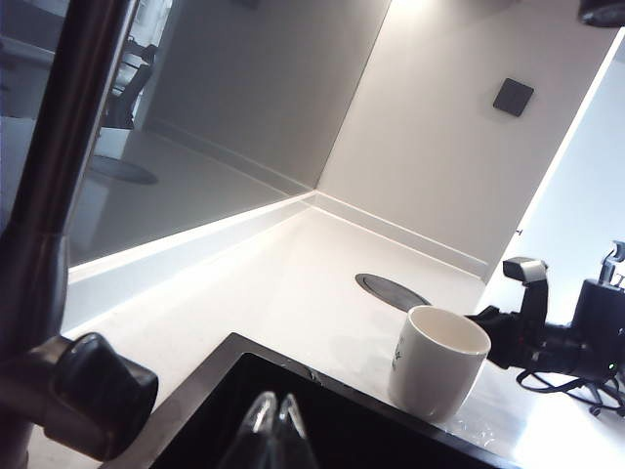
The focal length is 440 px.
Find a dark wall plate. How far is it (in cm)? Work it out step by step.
Position in the image: (512, 97)
Edges: (507, 112), (520, 82)
Size in pixels = √((520 - 507)² + (112 - 82)²) = 33 px
Physical size ≈ 8.5 cm
Depth = focal length × physical size / size in pixels = 440 × 8.5 / 33 = 113.3 cm
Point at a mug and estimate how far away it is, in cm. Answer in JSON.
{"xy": [439, 365], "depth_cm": 44.3}
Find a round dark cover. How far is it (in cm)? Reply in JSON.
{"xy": [391, 291], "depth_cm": 83.8}
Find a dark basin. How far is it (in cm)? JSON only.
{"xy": [322, 420], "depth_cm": 44.3}
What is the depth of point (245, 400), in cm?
45.4
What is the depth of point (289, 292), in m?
0.65
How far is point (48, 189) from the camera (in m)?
0.20
